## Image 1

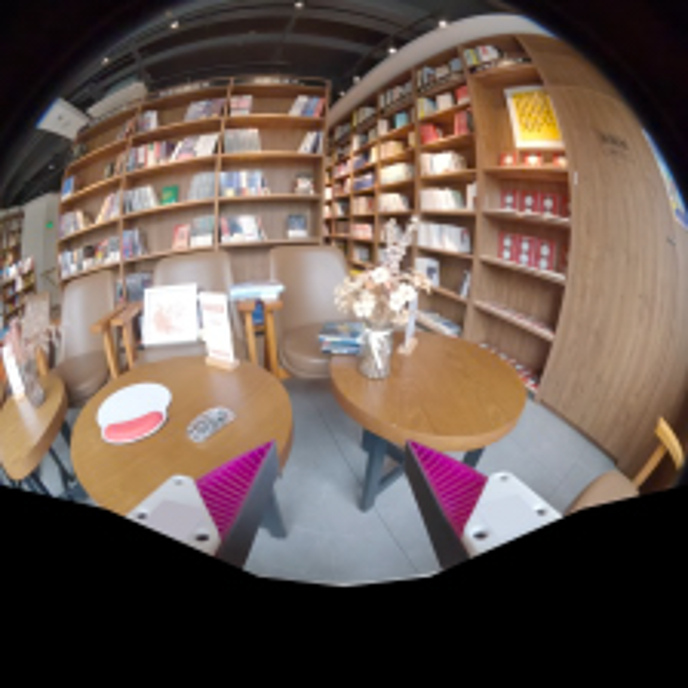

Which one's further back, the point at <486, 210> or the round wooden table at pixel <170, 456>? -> The point at <486, 210>
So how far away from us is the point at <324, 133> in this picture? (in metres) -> Approx. 1.81m
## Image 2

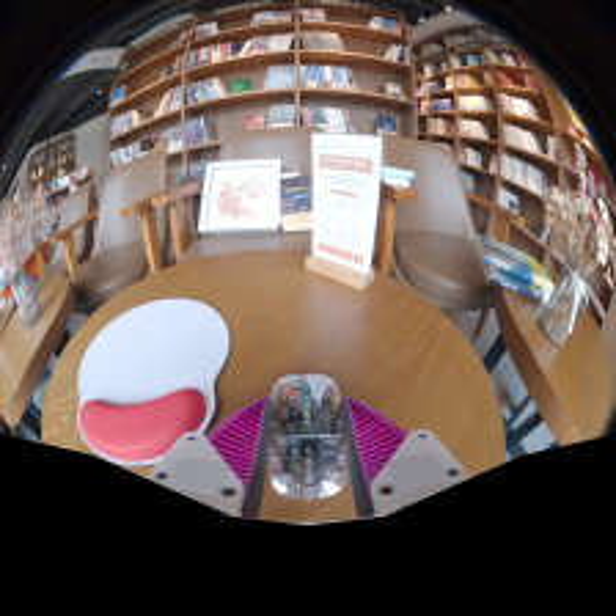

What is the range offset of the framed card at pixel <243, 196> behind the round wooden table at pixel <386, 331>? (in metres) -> Approx. 0.52m
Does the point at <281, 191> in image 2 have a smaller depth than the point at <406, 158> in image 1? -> Yes
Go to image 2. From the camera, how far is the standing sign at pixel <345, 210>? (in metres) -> Approx. 0.32m
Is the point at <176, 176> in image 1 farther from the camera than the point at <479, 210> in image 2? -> No
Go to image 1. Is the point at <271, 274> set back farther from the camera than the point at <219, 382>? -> Yes
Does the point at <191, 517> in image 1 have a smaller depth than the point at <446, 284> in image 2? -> Yes
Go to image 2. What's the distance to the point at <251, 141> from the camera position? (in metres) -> Approx. 0.80m
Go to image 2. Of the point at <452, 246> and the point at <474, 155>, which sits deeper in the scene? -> The point at <474, 155>
